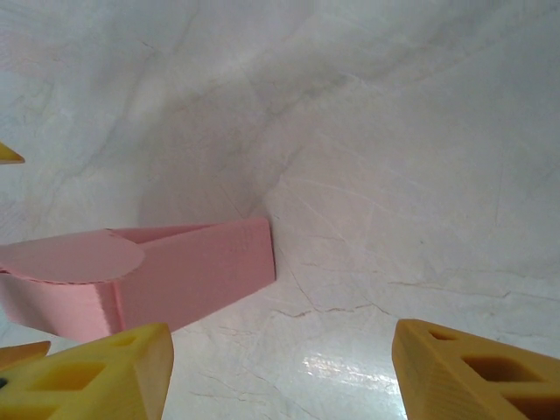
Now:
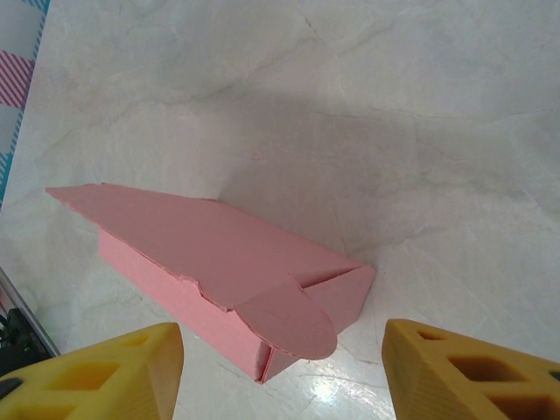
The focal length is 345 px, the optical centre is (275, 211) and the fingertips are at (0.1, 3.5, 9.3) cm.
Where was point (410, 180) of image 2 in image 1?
[262, 121]
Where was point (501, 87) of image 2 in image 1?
[290, 1]
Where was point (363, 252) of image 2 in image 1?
[255, 209]
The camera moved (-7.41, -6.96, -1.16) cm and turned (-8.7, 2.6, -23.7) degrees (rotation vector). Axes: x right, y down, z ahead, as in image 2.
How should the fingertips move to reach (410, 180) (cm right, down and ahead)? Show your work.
In image 1: (262, 121)
Lens distortion: small
With the camera's turn undone = (262, 121) rotated by (8.7, -2.6, 23.7) degrees = (296, 63)
Shift in y = 63 - 180 = -117 px
Pixels from centre = 63 - 211 = -148 px
Depth = (focal length * move down - pixels from centre * move ahead) / shift = (345 * (-6.96) - (-148) * (-1.16)) / (-117) = (-2401.2 - 171.68) / (-117) = -2572.88 / (-117) = 22.0 cm
Right of the camera = (x - centre x) * depth / focal length = (410 - 275) * 22.0 / 345 = 8.6 cm
Down from the camera = (y - centre y) * depth / focal length = (180 - 211) * 22.0 / 345 = -2.0 cm
From the fingertips = (right, down, depth) - fingertips = (8.6, -2.0, 22.0) - (0.1, 3.5, 9.3) = (8.5, -5.5, 12.7) cm
Between the fingers? no
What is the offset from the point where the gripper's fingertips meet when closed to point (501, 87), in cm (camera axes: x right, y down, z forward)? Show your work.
In image 1: (290, 1)
Lens distortion: small
With the camera's turn undone = (290, 1) rotated by (8.7, -2.6, 23.7) degrees = (379, -51)
Shift in y = -51 - 87 = -138 px
Pixels from centre = -51 - 211 = -262 px
Depth = (focal length * move down - pixels from centre * move ahead) / shift = (345 * (-6.96) - (-262) * (-1.16)) / (-138) = (-2401.2 - 303.92) / (-138) = -2705.12 / (-138) = 19.6 cm
Right of the camera: about 13.0 cm
Down from the camera: about -7.1 cm
From the fingertips = (right, down, depth) - fingertips = (13.0, -7.1, 19.6) - (0.1, 3.5, 9.3) = (12.9, -10.6, 10.3) cm
Between the fingers? no
